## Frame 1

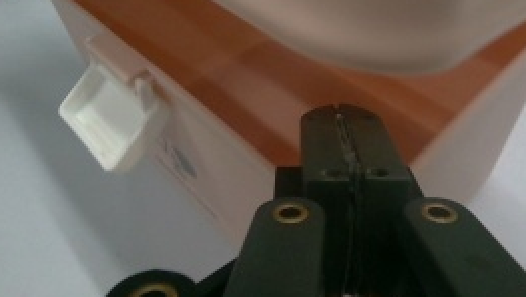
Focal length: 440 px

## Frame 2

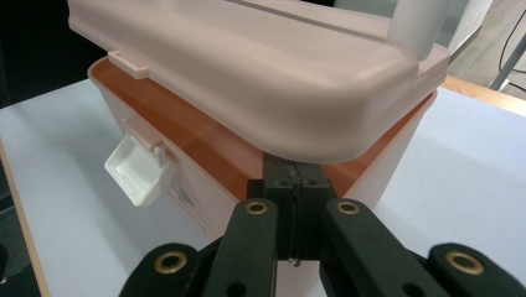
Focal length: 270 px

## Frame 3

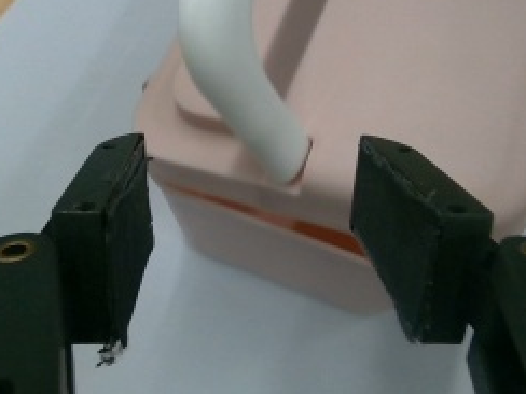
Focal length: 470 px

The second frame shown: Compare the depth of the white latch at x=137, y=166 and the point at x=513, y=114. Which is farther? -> The point at x=513, y=114
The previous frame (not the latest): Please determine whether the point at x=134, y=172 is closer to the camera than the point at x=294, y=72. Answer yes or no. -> No
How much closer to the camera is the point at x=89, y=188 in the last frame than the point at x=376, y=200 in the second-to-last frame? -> 6.3 inches
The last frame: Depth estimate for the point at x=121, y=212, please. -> Roughly 3.2 inches
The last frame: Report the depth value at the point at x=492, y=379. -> Roughly 2.9 inches
